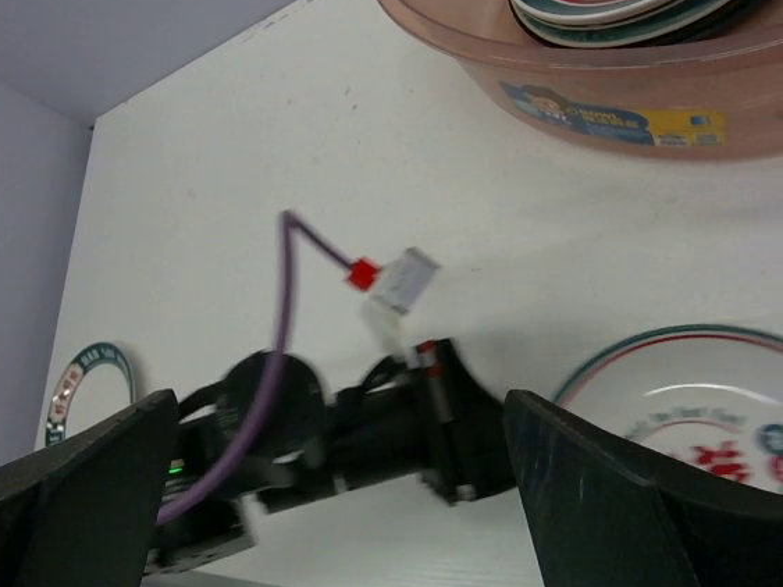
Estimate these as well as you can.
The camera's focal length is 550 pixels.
Q: Measured horizontally, which side edge of the photo is a longer distance from the bin at x=588, y=84: right or left?
A: left
Q: Nudging the plate at x=707, y=397 so it sits nearer the image's vertical centre line means moving it which way, right or left?
A: left
Q: Drag the small label at x=616, y=118 horizontally toward the nearest side edge of the frame. Which of its sides is at the front, left or right?
A: right
